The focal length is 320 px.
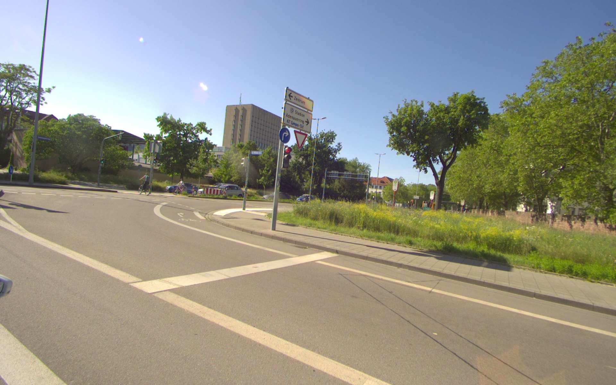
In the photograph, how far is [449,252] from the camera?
10.8 meters

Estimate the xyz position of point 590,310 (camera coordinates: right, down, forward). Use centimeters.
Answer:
(586, 219, 660)

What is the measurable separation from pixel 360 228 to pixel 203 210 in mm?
8770

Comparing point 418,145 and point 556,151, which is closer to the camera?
point 418,145

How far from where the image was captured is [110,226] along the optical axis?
9486mm

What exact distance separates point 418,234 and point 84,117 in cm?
4445

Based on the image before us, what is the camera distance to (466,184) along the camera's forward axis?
2049 inches

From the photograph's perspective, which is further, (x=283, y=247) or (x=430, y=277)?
(x=283, y=247)

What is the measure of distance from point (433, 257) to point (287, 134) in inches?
263

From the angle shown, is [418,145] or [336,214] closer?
[336,214]

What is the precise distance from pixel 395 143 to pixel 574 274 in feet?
60.6

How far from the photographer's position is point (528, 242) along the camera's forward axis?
11426 mm

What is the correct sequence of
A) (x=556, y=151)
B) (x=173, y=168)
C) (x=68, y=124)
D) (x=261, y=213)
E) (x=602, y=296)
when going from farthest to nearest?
(x=173, y=168) → (x=68, y=124) → (x=556, y=151) → (x=261, y=213) → (x=602, y=296)

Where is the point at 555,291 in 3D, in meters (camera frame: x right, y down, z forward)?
(5.78, 2.03, 7.44)

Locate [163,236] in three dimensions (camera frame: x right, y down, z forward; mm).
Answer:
(-4115, 955, 8950)

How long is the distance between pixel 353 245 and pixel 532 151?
30.4 meters

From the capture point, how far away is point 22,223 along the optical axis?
8.02 m

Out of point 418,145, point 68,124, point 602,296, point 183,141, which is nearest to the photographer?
point 602,296

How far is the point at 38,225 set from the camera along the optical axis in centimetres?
811

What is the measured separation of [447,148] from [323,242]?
19.0 metres

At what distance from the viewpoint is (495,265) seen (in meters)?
9.75

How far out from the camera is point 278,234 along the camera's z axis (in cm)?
1142

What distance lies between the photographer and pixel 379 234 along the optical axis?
13076 millimetres
